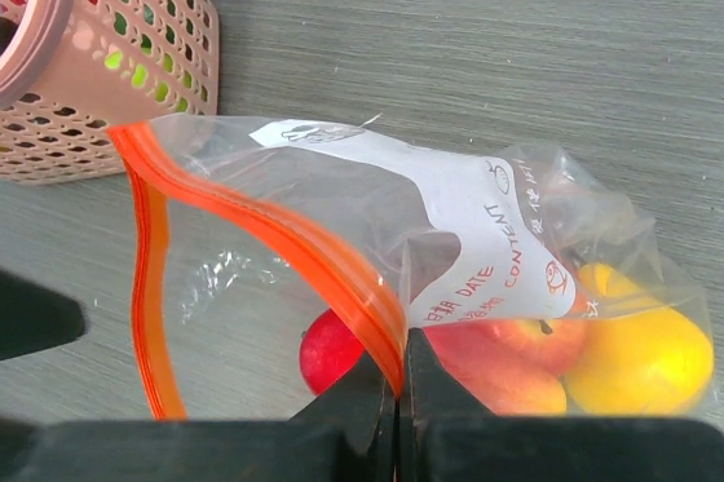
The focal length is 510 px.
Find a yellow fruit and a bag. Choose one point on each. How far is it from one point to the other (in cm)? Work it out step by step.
Yellow fruit: pixel (644, 362), depth ≈ 25.1 cm
Bag: pixel (223, 317), depth ≈ 40.5 cm
Offset in the image plane ≈ 26.6 cm
Depth offset = 40.5 - 25.1 = 15.4 cm
Total distance = √(offset in the image plane² + depth offset²) = √(26.6² + 15.4²) = 30.7 cm
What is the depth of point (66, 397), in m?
0.442
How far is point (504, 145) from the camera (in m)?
0.355
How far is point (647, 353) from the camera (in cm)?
25.2
